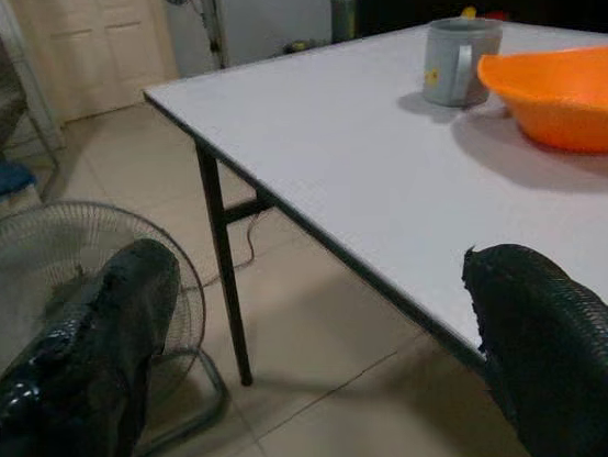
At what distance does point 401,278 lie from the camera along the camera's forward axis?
265mm

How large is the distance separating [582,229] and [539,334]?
27.2cm

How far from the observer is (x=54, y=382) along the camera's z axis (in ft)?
0.187

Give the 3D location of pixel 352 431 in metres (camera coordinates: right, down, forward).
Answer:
(0.096, 0.400, 0.883)

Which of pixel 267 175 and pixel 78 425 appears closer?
pixel 78 425

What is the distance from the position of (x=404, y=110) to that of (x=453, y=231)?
9.34 inches

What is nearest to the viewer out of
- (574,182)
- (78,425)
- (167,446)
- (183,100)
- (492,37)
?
(78,425)

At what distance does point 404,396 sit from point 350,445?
154mm

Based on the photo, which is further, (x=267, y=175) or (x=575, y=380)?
(x=267, y=175)

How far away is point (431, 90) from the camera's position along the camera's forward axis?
19.68 inches

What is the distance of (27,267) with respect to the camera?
73.4cm

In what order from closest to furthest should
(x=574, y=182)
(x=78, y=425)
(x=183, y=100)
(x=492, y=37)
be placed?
(x=78, y=425) < (x=574, y=182) < (x=492, y=37) < (x=183, y=100)

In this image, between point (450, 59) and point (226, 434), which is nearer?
point (450, 59)

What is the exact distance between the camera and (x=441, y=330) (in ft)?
0.750

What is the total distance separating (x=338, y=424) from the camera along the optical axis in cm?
89.4

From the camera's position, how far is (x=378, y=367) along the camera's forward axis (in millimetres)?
992

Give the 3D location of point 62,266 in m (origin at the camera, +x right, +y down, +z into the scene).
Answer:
(-0.417, 0.065, 0.756)

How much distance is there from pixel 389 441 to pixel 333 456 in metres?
0.112

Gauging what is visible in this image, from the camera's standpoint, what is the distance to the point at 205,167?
0.656 meters

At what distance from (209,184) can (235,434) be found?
0.530m

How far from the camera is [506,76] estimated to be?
0.448 m

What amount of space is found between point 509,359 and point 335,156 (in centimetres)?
34.5

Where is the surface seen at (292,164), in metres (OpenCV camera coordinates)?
(-0.011, -0.058, 0.406)
